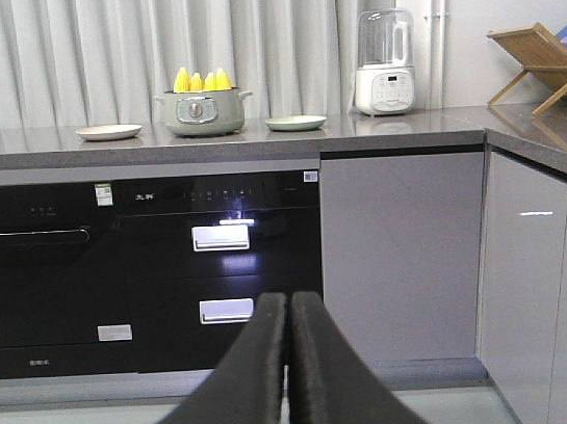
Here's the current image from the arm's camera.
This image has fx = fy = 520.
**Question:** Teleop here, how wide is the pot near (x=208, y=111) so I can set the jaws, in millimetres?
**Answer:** 127 millimetres wide.

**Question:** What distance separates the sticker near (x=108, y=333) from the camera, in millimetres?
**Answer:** 1576 millimetres or so.

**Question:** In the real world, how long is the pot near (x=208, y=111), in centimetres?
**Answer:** Roughly 23.7 centimetres at its longest.

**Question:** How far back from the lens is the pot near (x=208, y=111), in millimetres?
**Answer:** 1483 millimetres, roughly.

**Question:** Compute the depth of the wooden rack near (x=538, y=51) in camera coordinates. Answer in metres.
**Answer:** It's roughly 1.643 metres from the lens.

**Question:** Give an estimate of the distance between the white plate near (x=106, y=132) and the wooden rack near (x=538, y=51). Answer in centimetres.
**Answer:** About 135.0 centimetres, straight-line.

